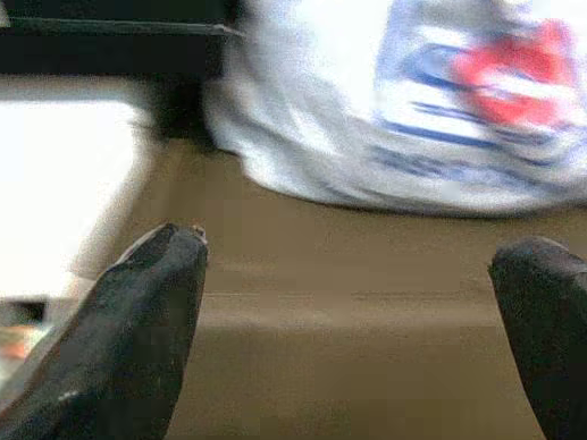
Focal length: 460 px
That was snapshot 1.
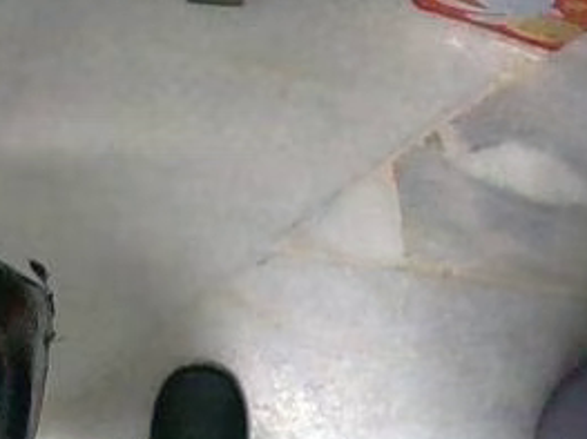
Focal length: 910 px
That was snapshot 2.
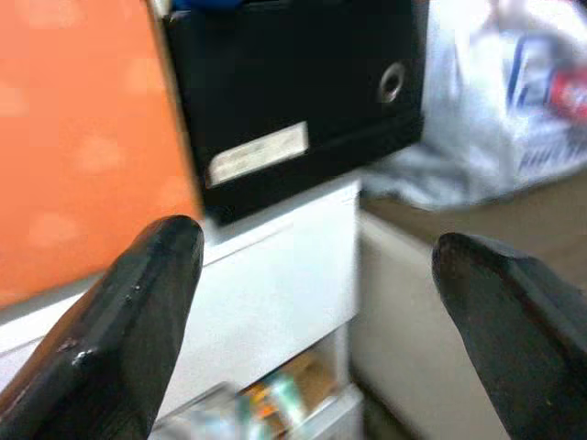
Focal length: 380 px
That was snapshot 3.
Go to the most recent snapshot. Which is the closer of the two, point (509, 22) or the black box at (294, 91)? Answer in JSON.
{"result": "black box at (294, 91)"}

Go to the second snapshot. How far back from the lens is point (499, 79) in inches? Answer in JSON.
{"result_in": 25.2}

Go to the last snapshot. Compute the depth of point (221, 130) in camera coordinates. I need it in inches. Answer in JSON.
{"result_in": 10.0}

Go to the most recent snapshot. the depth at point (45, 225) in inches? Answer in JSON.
{"result_in": 8.6}

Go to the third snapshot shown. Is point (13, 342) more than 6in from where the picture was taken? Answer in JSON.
{"result": true}

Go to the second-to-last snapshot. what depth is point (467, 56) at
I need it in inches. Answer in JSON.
{"result_in": 25.3}

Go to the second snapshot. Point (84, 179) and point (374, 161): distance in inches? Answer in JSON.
{"result_in": 8.1}

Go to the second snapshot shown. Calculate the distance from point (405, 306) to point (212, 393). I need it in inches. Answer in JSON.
{"result_in": 5.8}

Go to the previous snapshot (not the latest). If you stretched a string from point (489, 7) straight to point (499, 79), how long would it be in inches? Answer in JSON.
{"result_in": 2.9}

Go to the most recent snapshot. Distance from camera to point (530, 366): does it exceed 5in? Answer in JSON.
{"result": false}

